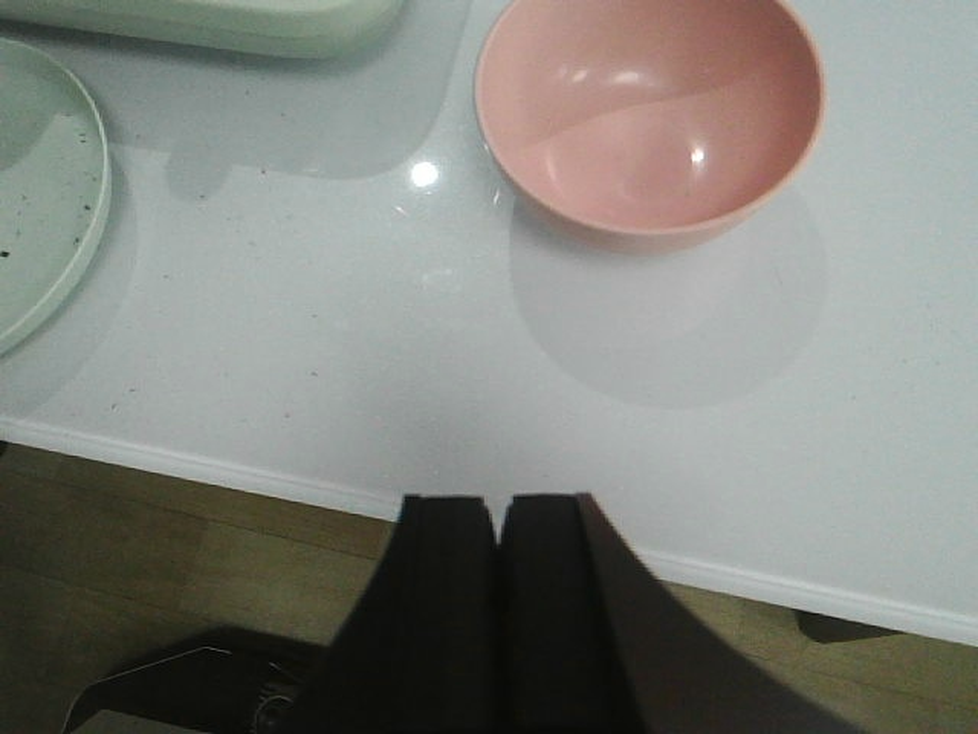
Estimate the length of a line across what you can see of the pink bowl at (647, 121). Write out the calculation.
Physical span ≈ 12.6 cm
Edges: (480, 124), (819, 124)
Span in pixels = 819 - 480 = 339 px
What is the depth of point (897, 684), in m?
0.988
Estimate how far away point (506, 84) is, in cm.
30.7
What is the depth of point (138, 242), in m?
0.350
